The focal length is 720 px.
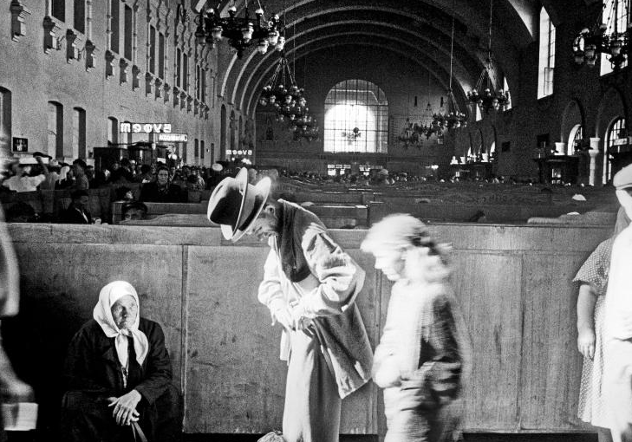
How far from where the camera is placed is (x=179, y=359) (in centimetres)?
445

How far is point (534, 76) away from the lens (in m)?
31.2

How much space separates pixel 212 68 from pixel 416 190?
24.8 meters

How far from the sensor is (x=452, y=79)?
157ft

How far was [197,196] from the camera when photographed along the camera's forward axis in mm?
11361

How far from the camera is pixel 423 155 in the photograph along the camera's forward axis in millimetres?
51157

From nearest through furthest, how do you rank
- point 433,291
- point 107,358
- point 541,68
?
point 433,291
point 107,358
point 541,68

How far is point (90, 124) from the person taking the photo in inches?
687

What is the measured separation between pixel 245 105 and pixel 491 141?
1688 centimetres

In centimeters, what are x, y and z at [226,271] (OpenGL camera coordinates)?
(-55, -31, -442)

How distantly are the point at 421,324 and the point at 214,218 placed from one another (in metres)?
0.99

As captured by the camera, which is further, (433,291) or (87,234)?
(87,234)

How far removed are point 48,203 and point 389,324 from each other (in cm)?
712

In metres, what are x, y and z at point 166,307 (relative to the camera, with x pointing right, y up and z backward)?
(-0.92, -0.53, -4.43)

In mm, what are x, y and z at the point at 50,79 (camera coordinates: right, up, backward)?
(-5474, 2929, -15047)

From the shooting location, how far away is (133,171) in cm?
1521

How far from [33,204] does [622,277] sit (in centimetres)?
726

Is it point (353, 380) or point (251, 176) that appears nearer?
point (353, 380)

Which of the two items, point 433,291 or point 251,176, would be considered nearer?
point 433,291

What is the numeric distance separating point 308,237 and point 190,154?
2698cm

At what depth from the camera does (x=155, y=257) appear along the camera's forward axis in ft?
14.5

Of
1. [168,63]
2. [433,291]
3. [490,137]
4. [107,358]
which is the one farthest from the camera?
[490,137]

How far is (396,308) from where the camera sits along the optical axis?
111 inches
